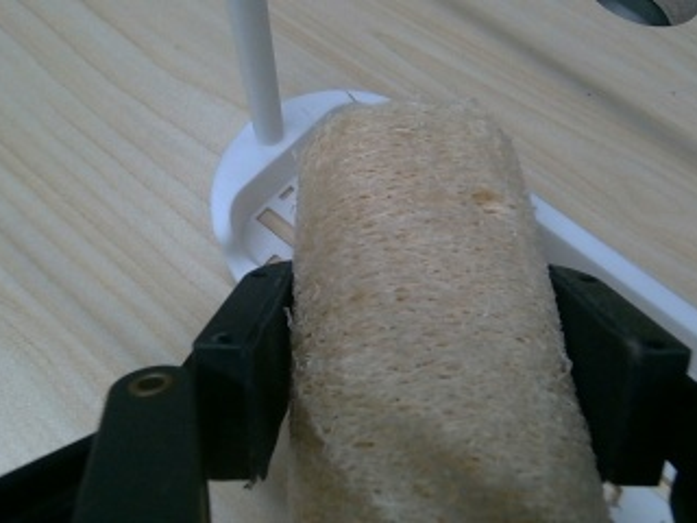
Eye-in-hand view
how far away is the loofah near (432, 314) from the camera in this shot 64 mm
Seen from the camera, which is farther off, the white rack near (247, 208) or the point at (175, 59)? the point at (175, 59)
Estimate the camera's range to the point at (380, 35). 164 mm
For this image, is the point at (242, 234) less than 300 mm away from the camera? yes
I want to know how far the point at (197, 184) is from the white rack near (247, 208). 22 mm
At what distance from the camera does the point at (236, 432) appear? 68 mm
Guess how far the point at (223, 136) is from the lens. 143 mm
closest to cam between the point at (197, 184) and the point at (497, 332)? the point at (497, 332)
